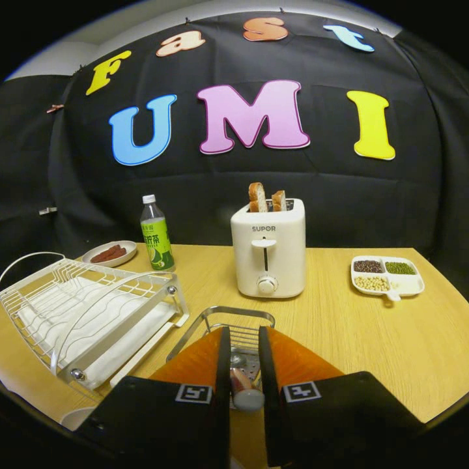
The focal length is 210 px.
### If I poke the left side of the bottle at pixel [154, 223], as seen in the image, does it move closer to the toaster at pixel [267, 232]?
yes

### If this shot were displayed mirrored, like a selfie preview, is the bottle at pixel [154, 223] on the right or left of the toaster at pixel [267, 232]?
right

